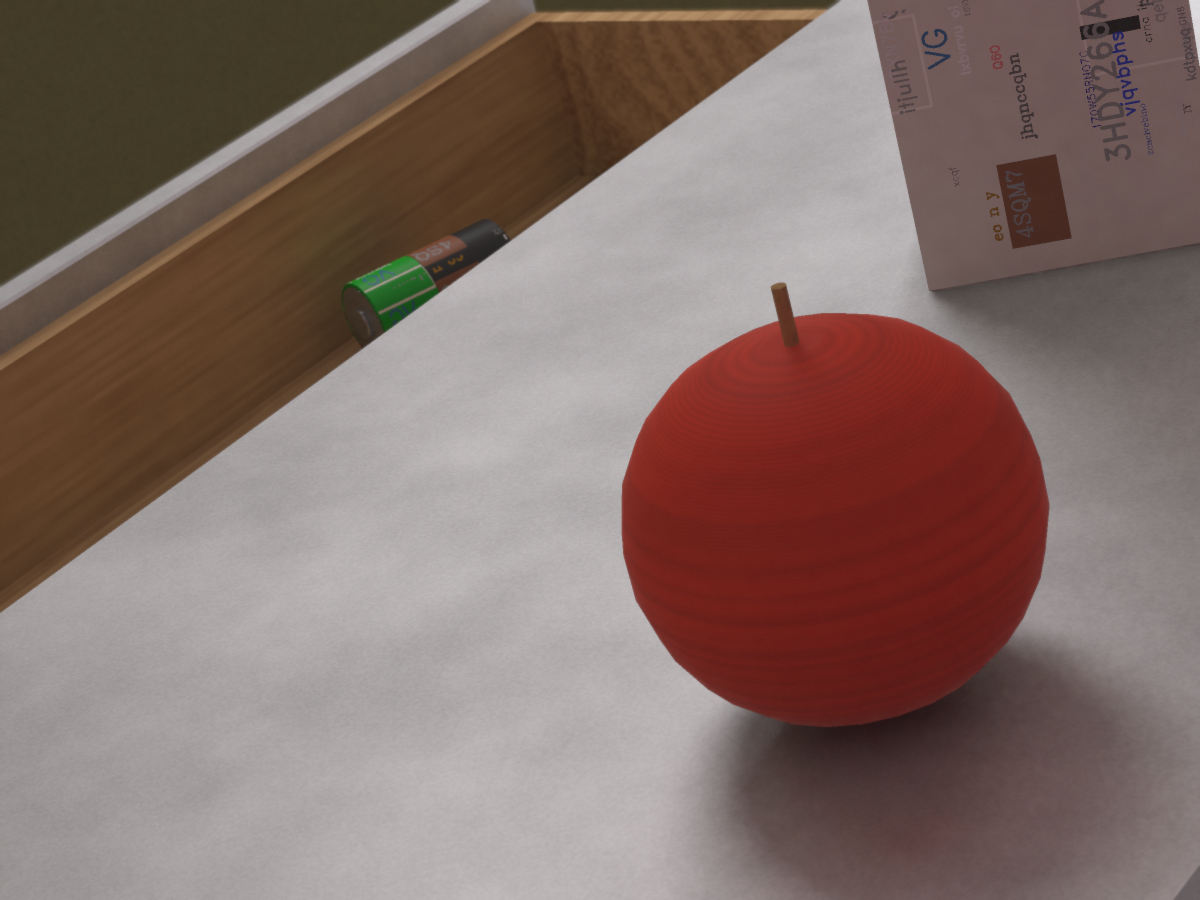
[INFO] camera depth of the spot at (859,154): 71 cm
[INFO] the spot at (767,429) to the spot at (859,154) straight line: 27 cm
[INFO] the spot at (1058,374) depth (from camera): 58 cm
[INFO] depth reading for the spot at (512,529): 57 cm
